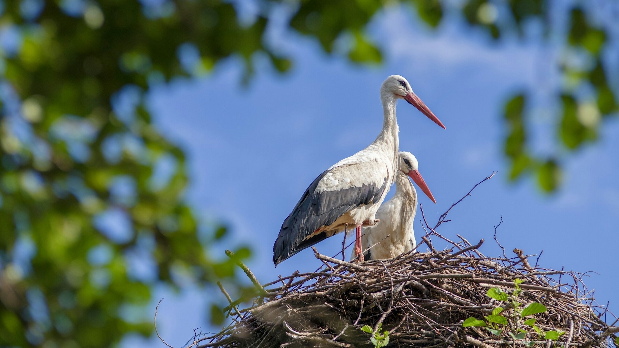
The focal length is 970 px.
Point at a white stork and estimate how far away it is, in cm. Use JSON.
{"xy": [349, 182], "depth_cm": 339.8}
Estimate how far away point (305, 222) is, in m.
3.318
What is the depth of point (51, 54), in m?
1.601
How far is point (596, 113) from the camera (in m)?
1.614
